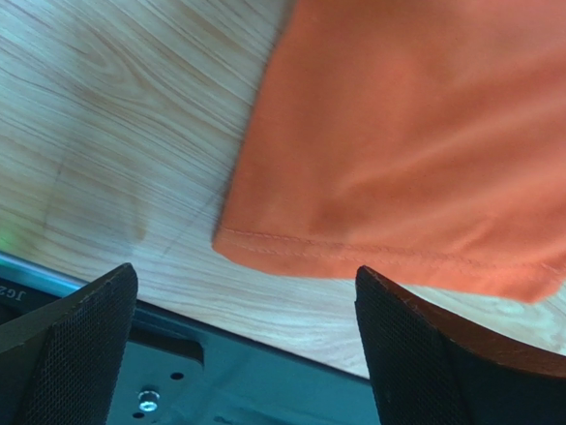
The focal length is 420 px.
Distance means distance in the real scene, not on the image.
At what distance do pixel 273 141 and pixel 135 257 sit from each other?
70 millimetres

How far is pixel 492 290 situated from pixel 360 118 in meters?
0.118

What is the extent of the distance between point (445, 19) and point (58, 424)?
14.3cm

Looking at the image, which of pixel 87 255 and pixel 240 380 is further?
pixel 240 380

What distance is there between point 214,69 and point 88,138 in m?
0.044

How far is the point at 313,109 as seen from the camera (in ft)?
0.432

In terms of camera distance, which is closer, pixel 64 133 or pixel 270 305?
pixel 64 133

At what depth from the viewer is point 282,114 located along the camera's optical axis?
131 mm

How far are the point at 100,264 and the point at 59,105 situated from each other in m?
0.065

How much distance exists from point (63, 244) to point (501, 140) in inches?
6.35

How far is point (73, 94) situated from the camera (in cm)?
11.6

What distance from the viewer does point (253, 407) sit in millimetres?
232

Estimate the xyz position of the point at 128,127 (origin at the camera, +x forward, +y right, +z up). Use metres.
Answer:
(0.125, -0.047, 0.026)

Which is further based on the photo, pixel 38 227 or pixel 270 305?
pixel 270 305

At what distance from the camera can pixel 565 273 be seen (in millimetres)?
203

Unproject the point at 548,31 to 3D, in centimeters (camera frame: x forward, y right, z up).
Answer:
(13.1, 7.8, 5.3)

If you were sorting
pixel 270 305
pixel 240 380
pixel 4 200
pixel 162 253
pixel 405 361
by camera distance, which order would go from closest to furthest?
pixel 405 361
pixel 4 200
pixel 162 253
pixel 270 305
pixel 240 380

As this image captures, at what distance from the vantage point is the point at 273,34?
116 mm

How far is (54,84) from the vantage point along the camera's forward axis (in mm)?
113

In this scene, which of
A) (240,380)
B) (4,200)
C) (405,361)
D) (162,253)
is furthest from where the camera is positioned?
(240,380)

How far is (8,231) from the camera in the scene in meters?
0.139

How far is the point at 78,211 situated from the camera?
139 mm

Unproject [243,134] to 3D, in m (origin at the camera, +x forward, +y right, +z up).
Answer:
(0.133, -0.013, 0.025)
